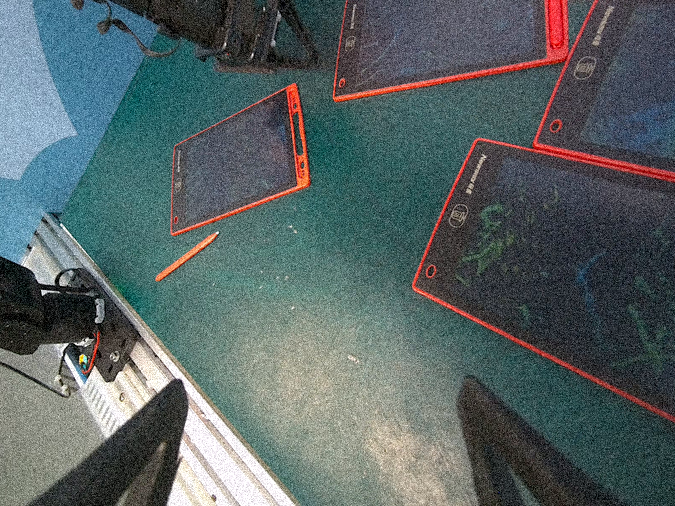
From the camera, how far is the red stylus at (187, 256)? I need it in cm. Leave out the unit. 37.1
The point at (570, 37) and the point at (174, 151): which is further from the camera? point at (174, 151)
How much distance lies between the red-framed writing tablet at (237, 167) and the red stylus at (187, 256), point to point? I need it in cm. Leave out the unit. 13.2
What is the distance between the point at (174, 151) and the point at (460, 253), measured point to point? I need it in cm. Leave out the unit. 43.5
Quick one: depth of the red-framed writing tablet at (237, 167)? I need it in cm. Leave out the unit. 37.5
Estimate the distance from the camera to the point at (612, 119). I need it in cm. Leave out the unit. 24.1
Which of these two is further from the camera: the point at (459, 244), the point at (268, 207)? point at (268, 207)
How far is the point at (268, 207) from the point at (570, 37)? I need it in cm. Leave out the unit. 33.0
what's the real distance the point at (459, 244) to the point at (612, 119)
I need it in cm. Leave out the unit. 14.8
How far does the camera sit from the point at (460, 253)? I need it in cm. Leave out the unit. 25.9
